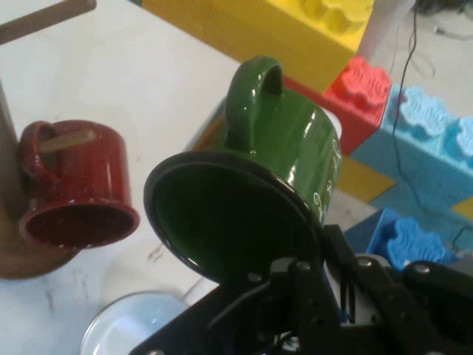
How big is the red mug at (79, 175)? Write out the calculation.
Actual size ≈ 11.7 cm
Endpoints: (79, 120), (79, 248)
Size in pixels = 248 - 120 = 128 px
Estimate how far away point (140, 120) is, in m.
0.544
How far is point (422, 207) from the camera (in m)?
1.189
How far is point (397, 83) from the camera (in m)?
1.533
